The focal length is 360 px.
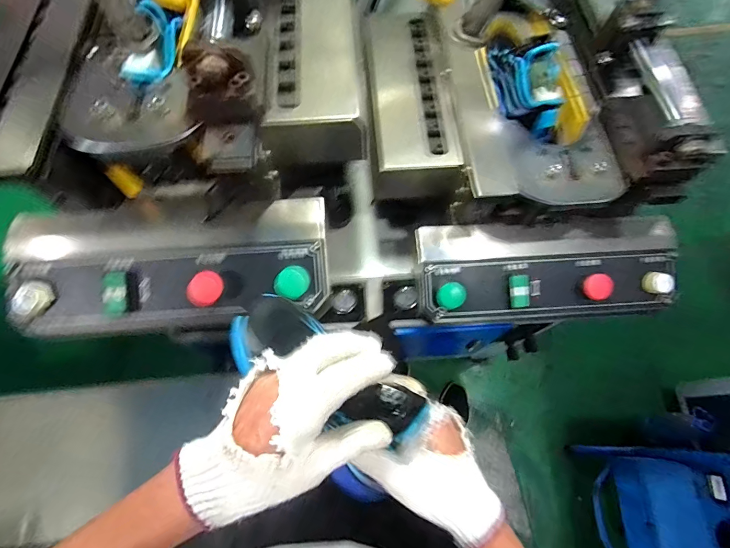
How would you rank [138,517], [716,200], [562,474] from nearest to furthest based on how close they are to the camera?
[138,517], [562,474], [716,200]

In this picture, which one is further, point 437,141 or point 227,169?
point 437,141

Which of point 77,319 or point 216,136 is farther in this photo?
point 77,319

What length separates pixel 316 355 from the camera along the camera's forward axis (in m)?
0.264

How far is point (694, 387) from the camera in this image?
122.0 cm

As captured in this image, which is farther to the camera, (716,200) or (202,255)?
(716,200)

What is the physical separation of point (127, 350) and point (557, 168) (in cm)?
178.4

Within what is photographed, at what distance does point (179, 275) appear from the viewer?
0.473 m

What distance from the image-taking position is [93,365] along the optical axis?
1.523 meters

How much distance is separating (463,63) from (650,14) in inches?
10.26

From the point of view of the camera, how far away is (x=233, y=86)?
1.246ft

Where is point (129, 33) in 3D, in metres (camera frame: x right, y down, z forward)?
(-0.279, -0.286, 0.426)

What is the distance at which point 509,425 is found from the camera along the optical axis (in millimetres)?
1244

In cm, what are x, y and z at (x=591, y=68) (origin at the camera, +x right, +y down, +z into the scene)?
(37.8, -34.3, 60.0)

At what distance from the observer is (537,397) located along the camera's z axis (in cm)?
125.8

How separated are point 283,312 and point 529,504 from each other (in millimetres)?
1224

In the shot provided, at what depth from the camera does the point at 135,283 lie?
1.528ft

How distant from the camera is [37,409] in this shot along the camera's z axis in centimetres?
69.5

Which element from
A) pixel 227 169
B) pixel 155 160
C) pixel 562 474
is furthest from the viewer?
pixel 562 474

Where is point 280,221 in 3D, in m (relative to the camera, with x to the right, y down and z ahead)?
(-0.115, -0.071, 0.487)

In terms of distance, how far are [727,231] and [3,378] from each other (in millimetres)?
3036

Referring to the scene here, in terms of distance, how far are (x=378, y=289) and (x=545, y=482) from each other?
0.974 meters

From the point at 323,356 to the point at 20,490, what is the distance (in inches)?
30.79
